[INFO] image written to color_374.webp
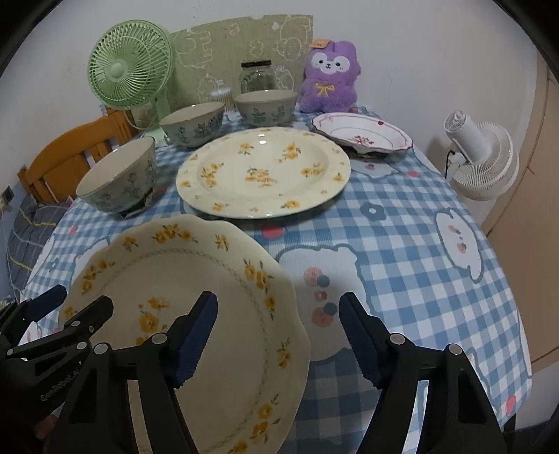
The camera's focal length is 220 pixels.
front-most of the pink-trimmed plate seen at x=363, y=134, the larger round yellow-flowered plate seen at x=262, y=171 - The larger round yellow-flowered plate.
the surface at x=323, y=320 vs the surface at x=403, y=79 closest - The surface at x=323, y=320.
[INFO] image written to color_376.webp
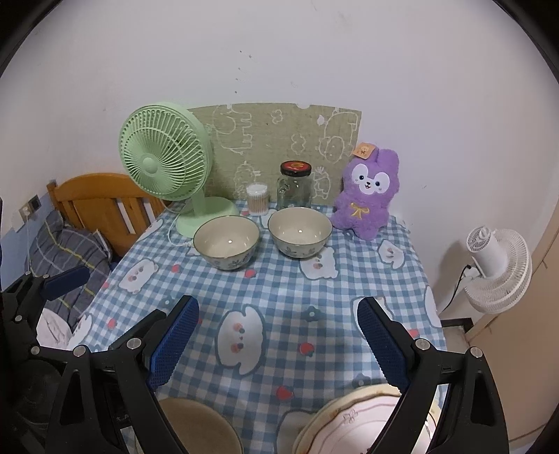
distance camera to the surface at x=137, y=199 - 653 mm.
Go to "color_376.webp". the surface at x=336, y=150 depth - 495 mm.
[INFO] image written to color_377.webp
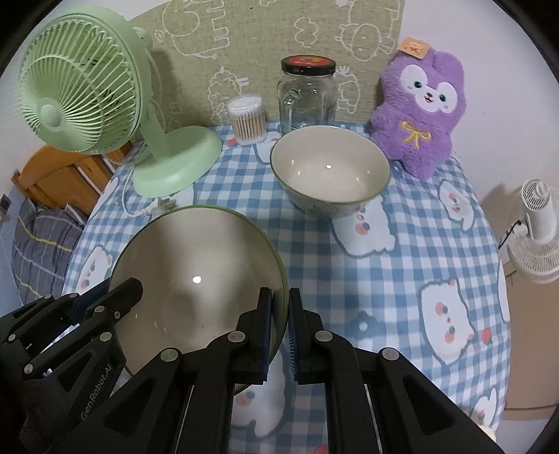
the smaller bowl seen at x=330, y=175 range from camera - 248 mm.
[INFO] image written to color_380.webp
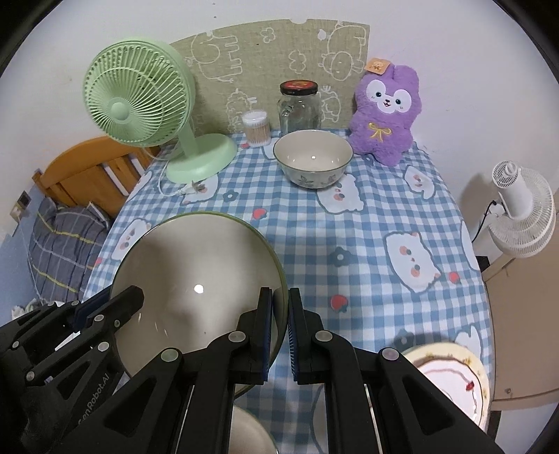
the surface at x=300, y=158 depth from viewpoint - 359 mm.
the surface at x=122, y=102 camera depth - 201 mm.
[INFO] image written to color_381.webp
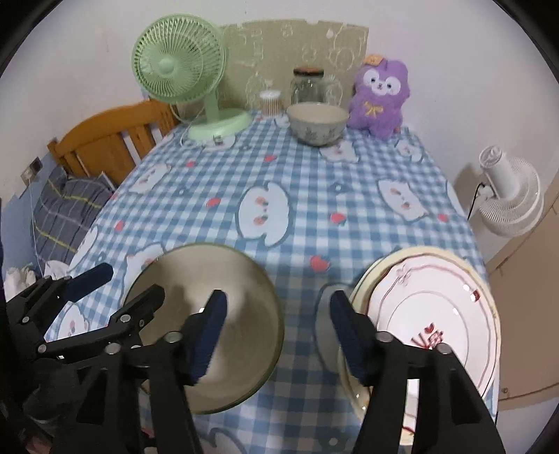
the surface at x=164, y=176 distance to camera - 377 mm.
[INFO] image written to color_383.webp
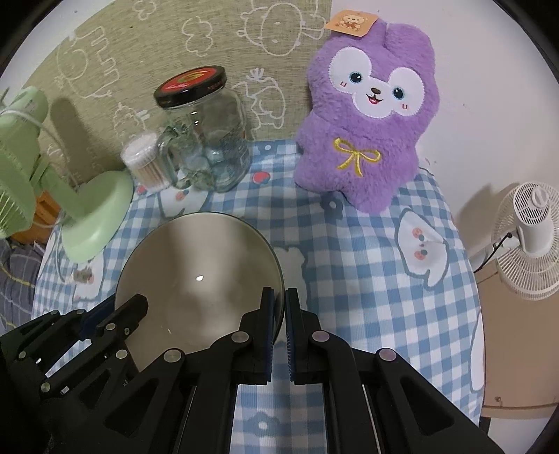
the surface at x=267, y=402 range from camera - 149 mm.
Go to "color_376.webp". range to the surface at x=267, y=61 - 371 mm.
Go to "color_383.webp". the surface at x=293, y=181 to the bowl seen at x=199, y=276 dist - 158 mm.
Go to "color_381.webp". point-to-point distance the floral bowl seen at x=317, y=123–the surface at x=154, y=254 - 335 mm.
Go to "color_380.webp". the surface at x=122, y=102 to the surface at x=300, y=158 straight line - 313 mm.
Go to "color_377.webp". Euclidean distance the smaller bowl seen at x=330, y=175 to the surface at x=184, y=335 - 231 mm.
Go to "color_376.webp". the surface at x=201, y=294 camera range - 373 mm.
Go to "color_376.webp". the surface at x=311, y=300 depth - 366 mm.
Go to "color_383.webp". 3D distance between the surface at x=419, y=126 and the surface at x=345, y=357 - 203 mm.
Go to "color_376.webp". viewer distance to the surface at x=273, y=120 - 469 mm.
